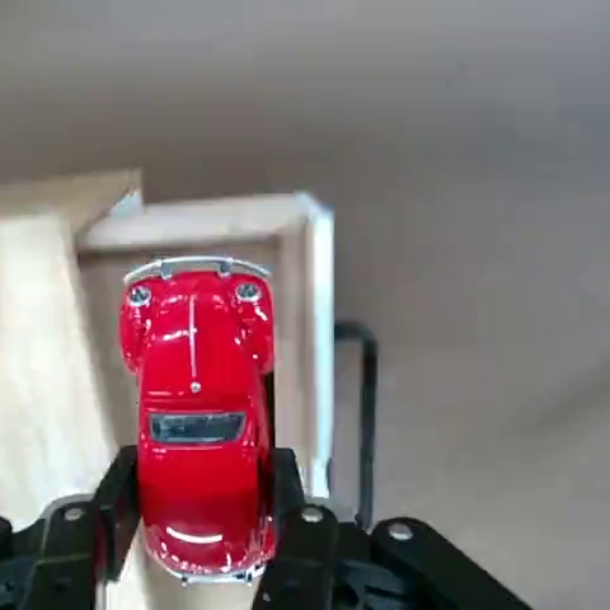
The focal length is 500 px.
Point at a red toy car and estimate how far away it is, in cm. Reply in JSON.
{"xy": [195, 320], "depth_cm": 13.7}
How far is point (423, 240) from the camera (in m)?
0.42
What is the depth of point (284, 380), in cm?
28.1
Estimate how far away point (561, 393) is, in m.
0.48
